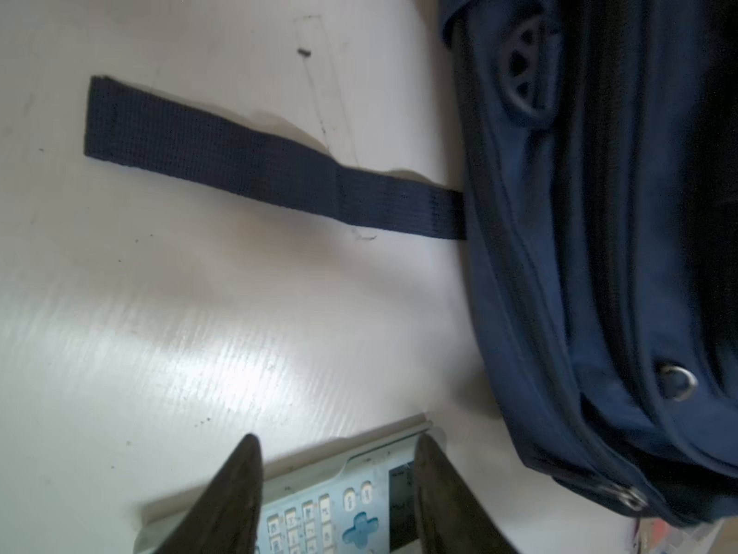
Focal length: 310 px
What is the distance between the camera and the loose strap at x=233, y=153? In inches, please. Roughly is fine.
5 in
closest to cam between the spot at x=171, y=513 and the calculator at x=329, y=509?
the spot at x=171, y=513
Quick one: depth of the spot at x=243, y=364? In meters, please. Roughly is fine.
0.14 m
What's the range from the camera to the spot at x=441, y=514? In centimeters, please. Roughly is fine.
7 cm
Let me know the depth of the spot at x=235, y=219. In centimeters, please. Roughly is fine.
12 cm
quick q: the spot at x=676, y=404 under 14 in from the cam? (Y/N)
Y
